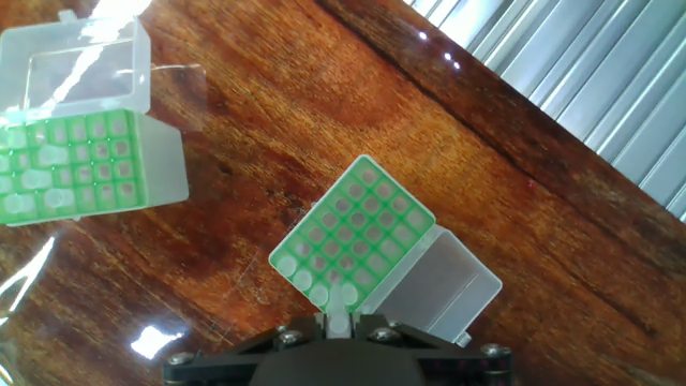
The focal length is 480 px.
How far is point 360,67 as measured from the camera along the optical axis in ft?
1.778

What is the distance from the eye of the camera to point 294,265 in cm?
40.9

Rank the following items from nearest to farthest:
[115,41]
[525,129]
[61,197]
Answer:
[61,197] → [115,41] → [525,129]

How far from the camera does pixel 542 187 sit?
544 mm

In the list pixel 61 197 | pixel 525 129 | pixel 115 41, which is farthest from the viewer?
pixel 525 129

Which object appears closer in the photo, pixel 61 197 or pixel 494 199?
pixel 61 197

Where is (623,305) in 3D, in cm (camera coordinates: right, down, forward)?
(31.0, 13.0, 54.5)

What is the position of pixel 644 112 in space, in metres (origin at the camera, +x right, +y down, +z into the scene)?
(0.335, -0.086, 0.545)

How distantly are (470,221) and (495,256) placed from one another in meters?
0.049

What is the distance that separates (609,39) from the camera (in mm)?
544

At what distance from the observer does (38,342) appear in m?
0.545

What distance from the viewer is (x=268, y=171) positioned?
1.784 ft

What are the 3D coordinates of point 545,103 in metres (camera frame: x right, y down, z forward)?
(0.223, -0.095, 0.545)

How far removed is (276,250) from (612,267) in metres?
0.383

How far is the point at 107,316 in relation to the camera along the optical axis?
545mm

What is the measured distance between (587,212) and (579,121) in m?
0.102

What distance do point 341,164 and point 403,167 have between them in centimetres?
7.0

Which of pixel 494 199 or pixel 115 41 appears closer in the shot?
pixel 115 41

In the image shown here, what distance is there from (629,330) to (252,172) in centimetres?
45.9

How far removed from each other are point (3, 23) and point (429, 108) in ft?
1.599

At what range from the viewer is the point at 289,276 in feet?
1.346

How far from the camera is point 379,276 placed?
16.29 inches

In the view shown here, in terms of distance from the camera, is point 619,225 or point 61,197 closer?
point 61,197
